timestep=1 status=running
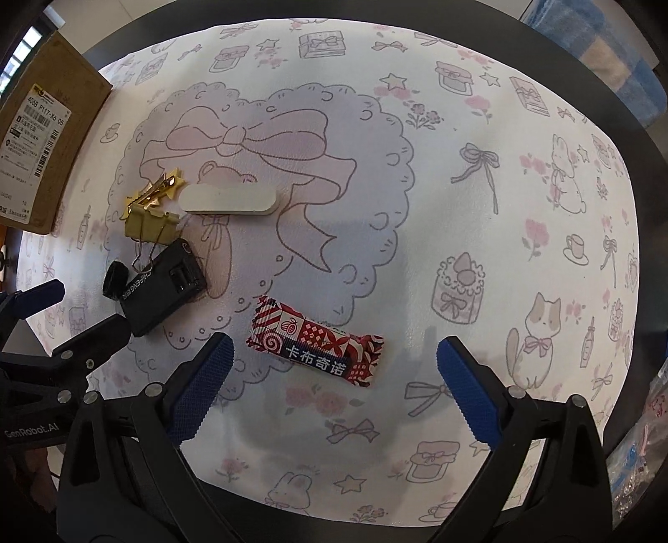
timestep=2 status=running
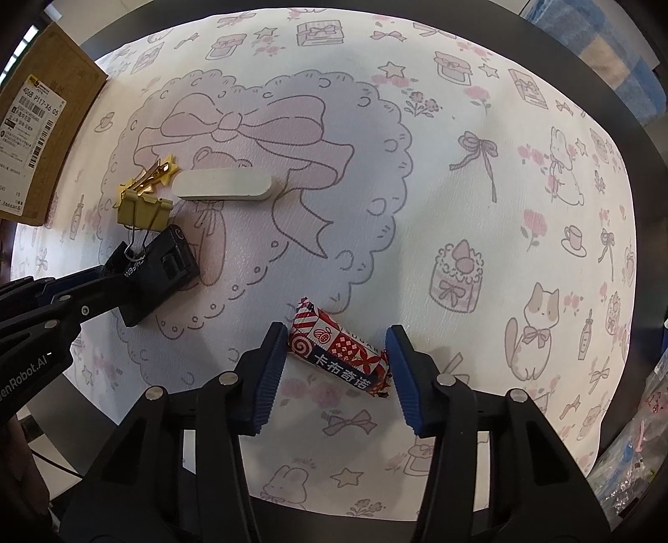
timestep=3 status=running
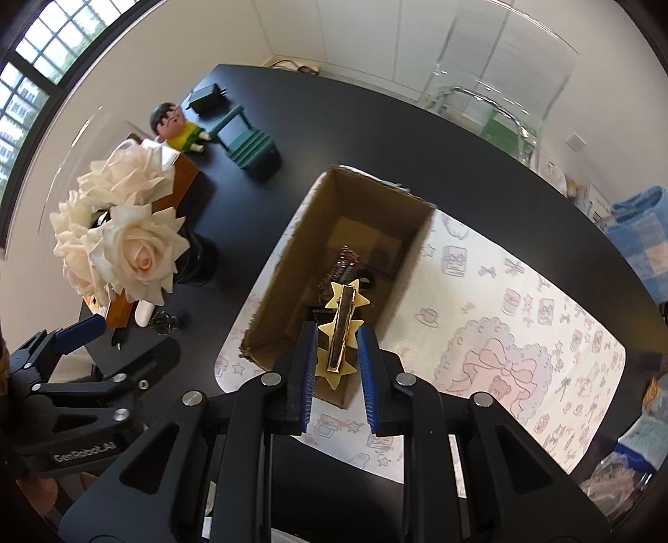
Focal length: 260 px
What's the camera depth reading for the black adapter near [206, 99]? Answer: 396 millimetres.
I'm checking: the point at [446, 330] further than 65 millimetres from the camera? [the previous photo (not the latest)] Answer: Yes.
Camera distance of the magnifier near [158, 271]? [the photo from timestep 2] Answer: 135 millimetres.
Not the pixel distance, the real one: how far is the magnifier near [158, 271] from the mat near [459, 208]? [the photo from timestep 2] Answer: 192 millimetres.
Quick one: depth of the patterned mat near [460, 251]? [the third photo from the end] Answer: 123 millimetres.
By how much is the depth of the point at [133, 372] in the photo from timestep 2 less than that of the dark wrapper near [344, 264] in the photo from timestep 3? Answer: 187 millimetres.
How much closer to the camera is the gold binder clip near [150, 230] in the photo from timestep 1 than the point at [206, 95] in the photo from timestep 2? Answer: 35 millimetres.
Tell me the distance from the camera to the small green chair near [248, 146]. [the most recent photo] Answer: 345 millimetres.
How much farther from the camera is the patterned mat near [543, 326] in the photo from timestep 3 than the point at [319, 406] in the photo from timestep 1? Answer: 177 millimetres.
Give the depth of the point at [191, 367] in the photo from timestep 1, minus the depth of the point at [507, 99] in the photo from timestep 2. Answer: -61 millimetres.
